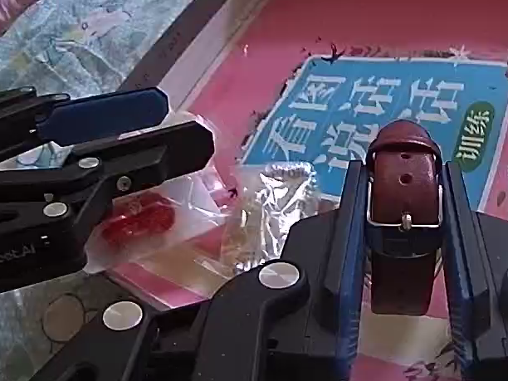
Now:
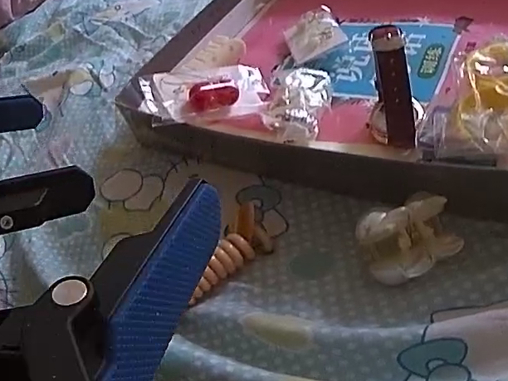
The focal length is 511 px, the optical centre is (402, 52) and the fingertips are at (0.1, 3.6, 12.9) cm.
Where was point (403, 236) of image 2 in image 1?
out of view
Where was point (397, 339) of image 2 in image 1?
out of view
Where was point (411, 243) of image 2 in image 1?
out of view
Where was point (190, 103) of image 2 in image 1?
[102, 242]
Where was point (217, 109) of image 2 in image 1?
[142, 242]
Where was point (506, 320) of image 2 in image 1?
out of view
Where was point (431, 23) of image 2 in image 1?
[471, 59]
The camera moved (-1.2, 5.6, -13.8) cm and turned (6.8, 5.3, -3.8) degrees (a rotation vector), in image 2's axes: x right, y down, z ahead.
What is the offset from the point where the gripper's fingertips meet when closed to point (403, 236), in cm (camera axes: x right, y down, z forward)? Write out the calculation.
Same point in image 1: out of view, so can't triangulate
Depth ≈ 21.5 cm
Right of the camera ≈ 0.0 cm
Down from the camera ≈ 8.1 cm
From the fingertips = (right, down, depth) - fingertips = (0.0, 8.1, 21.5) - (0.1, 3.6, 12.9) = (-0.1, 4.5, 8.6) cm
Is that point where the fingertips would close? no
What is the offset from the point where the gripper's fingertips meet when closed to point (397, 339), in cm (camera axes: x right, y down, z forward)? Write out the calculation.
Same point in image 1: out of view, so can't triangulate
Depth ≈ 18.3 cm
Right of the camera ≈ -0.2 cm
Down from the camera ≈ 11.6 cm
From the fingertips = (right, down, depth) - fingertips = (-0.2, 11.6, 18.3) - (0.1, 3.6, 12.9) = (-0.3, 8.0, 5.4) cm
Is that point where the fingertips would close? no
